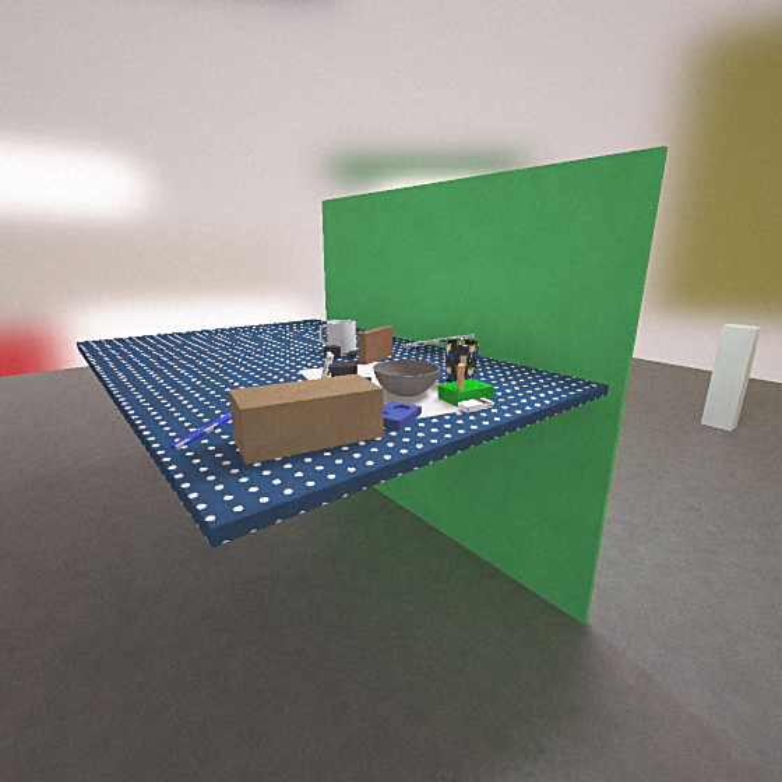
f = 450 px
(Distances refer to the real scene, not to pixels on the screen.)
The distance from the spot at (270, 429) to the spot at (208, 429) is 187 millimeters.
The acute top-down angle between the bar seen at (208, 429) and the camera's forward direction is 16°.
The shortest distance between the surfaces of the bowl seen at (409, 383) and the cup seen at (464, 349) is 41 millimeters.
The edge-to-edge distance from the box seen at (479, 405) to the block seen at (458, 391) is 10 millimeters.
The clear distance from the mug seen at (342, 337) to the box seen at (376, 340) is 94 millimeters.
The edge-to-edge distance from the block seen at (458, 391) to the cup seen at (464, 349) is 37 millimeters.
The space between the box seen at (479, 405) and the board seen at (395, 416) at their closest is 86 millimeters.
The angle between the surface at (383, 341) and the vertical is 0°.
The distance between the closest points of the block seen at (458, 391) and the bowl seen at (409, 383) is 12 millimeters.
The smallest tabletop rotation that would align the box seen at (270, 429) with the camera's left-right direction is 28°.
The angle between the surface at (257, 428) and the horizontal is 90°.
